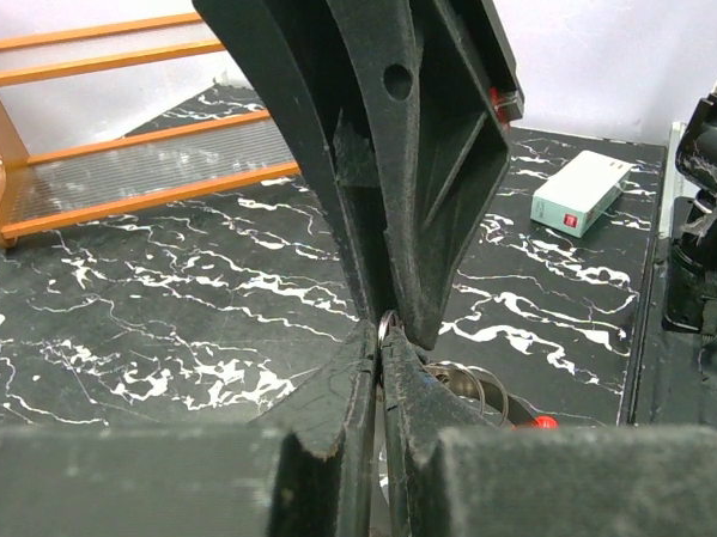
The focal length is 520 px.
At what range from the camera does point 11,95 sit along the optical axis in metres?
0.64

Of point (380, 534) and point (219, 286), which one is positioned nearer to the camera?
point (380, 534)

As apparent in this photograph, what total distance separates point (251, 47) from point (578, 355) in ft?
1.10

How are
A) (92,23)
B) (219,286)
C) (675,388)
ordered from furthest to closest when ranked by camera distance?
(92,23)
(219,286)
(675,388)

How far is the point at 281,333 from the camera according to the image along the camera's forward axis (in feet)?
1.41

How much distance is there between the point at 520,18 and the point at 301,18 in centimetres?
61.7

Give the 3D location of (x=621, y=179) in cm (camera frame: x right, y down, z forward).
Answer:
(27.3, -9.2, 52.1)

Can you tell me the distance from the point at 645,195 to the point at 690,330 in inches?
8.05

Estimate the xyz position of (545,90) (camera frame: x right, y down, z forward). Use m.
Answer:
(0.259, -0.247, 0.702)

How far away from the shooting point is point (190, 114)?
2.650 ft

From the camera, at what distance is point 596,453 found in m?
0.03

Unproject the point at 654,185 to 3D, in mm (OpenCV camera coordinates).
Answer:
(329, -92, 555)

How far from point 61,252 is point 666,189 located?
64.5 centimetres

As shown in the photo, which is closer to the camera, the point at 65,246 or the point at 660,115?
the point at 65,246

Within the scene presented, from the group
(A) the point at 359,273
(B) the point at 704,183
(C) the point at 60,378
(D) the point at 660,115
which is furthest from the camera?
(D) the point at 660,115

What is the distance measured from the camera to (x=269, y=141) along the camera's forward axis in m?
0.69

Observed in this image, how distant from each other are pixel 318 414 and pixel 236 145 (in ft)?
2.15

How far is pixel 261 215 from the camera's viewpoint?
56.8 centimetres

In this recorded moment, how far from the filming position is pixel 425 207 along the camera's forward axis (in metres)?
0.16

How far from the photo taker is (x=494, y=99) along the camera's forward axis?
0.17m

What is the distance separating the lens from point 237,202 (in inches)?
23.34

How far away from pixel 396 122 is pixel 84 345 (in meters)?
0.40

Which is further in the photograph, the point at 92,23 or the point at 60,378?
the point at 92,23
